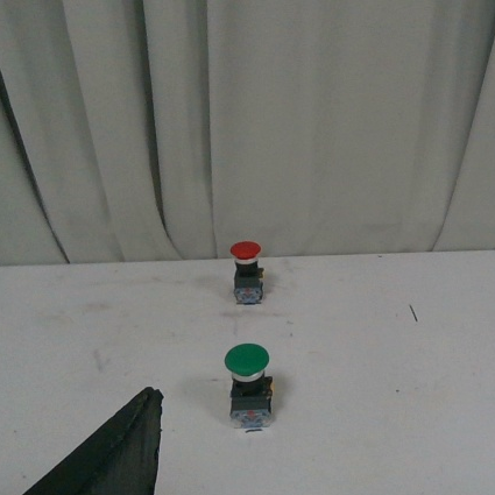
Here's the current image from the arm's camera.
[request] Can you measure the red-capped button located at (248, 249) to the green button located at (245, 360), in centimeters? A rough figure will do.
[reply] approx. 21 centimeters
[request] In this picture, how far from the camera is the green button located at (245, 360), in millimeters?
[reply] approx. 401 millimeters
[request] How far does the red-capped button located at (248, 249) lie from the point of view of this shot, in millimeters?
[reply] approx. 583 millimeters
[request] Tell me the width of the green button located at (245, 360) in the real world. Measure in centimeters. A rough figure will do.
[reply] approx. 4 centimeters
